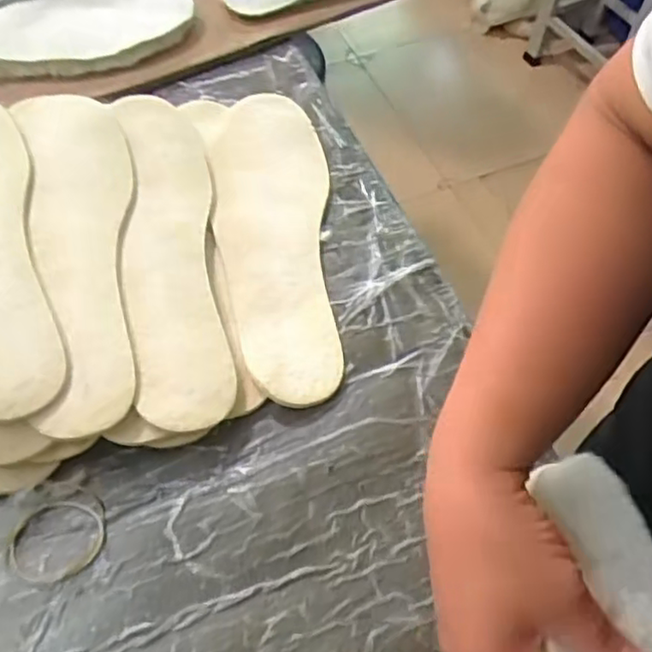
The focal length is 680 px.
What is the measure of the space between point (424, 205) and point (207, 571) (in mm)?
1318

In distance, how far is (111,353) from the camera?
1.336 ft

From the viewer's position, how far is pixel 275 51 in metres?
0.59

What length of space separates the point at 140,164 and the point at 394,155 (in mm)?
1200

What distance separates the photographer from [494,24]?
6.010ft

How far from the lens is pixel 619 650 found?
0.30m

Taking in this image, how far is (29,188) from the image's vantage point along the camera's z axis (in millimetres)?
453

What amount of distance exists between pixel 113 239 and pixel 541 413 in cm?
29.3

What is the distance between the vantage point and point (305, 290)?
0.47 metres

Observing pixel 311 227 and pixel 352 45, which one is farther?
pixel 352 45

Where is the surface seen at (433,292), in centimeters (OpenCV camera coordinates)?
(7.5, -2.4, 47.6)

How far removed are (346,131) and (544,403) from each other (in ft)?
1.08

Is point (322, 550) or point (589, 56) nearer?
point (322, 550)

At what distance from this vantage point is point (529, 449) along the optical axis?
30.3cm

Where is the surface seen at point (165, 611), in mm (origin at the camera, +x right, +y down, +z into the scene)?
(-88, 156, 371)

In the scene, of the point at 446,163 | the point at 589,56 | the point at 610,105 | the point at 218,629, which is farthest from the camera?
the point at 589,56

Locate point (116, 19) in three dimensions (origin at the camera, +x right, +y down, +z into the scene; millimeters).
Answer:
(-184, -270, 598)

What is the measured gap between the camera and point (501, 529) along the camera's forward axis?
0.29 meters

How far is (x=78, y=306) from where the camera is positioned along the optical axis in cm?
41.5

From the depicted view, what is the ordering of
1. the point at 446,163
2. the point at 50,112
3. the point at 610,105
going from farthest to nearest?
1. the point at 446,163
2. the point at 50,112
3. the point at 610,105

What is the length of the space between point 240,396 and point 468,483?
17.2 cm

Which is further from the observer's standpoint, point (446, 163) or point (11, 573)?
point (446, 163)

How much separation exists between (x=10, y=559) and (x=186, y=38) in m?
0.43
